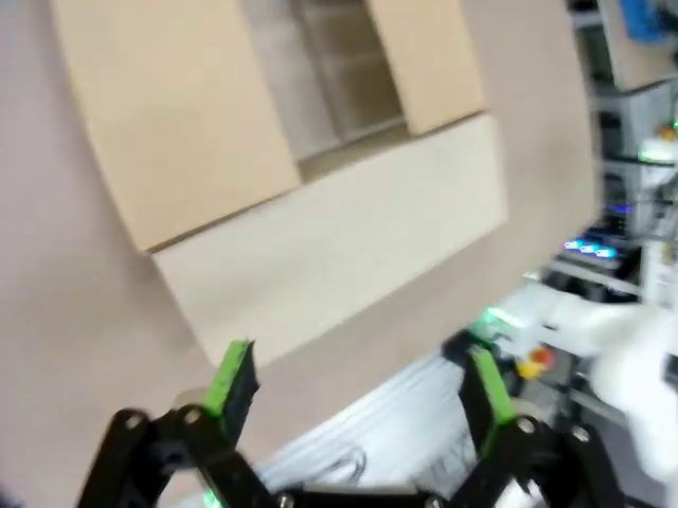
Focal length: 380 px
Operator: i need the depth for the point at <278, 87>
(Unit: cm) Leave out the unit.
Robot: 36.0
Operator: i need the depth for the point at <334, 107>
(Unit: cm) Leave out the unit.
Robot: 39.0
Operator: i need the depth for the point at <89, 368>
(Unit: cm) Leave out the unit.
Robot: 31.6
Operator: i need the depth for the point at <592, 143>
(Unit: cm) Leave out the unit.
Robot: 75.5
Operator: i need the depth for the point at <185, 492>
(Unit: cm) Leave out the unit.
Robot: 37.8
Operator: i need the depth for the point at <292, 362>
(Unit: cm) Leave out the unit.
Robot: 43.8
